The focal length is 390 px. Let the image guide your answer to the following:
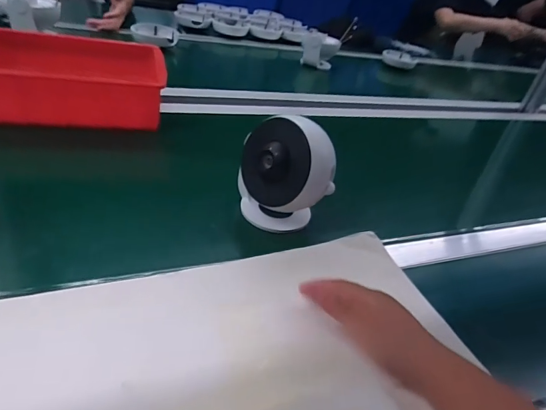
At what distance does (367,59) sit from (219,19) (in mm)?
503

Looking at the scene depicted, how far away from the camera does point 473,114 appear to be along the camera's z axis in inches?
43.38

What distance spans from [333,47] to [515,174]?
2.166 ft

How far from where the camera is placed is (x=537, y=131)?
1095 mm

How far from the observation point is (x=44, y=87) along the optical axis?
576 mm

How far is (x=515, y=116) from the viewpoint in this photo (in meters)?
1.109

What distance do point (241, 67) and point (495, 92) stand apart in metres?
1.280

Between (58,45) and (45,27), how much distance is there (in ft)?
0.903

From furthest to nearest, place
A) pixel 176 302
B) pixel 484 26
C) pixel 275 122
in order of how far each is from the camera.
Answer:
pixel 484 26 → pixel 275 122 → pixel 176 302

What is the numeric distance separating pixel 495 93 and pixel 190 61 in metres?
1.439

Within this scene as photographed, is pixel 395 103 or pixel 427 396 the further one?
pixel 395 103

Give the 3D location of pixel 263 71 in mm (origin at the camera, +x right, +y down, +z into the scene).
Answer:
(-32, -421, 1218)

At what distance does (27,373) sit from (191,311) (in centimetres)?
14.1

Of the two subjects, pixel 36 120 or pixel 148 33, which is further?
pixel 148 33

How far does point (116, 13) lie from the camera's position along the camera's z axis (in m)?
1.008

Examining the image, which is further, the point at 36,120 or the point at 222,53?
the point at 222,53

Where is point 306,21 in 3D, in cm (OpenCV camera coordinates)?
(12.0, -65.8, 139.0)

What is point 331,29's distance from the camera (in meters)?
1.400

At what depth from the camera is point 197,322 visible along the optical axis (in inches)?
14.83

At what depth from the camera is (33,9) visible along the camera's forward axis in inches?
32.45

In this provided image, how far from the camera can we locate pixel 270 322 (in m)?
0.379

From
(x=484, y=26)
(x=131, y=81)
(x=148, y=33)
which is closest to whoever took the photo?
(x=131, y=81)

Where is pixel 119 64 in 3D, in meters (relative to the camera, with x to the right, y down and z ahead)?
(-0.257, -0.235, 0.648)
